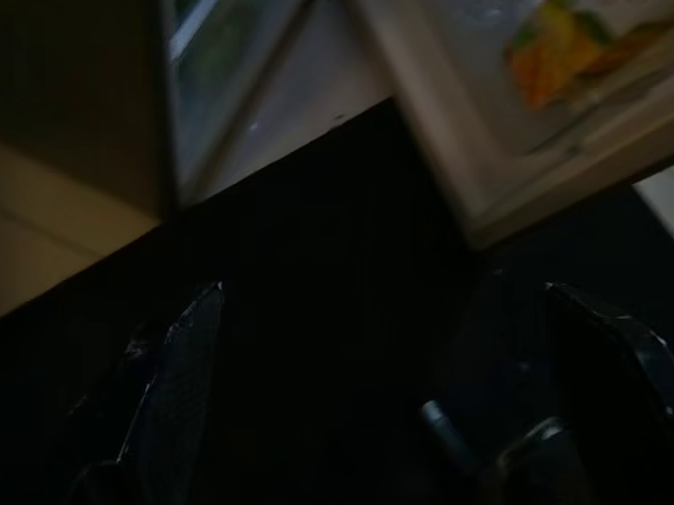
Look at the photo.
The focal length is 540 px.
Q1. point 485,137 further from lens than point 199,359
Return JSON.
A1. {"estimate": true}

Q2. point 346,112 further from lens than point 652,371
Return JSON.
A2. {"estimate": true}

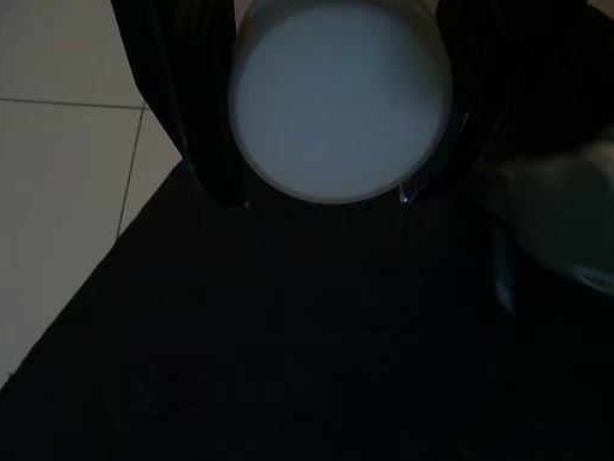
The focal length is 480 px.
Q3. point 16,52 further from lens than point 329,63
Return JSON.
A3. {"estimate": true}

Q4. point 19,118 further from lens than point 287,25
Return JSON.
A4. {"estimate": true}

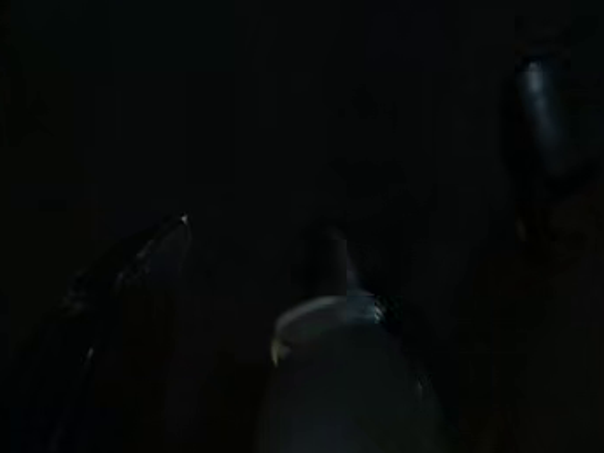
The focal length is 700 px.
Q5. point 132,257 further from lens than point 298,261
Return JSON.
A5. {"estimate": false}

